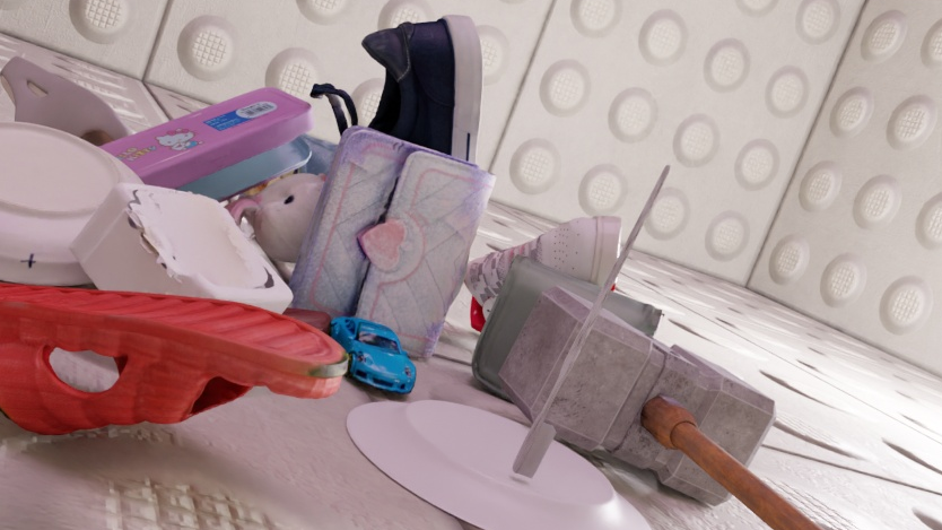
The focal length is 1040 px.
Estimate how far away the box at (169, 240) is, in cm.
62.2
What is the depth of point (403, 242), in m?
0.769
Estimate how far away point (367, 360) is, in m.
0.703
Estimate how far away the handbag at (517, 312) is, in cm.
80.2
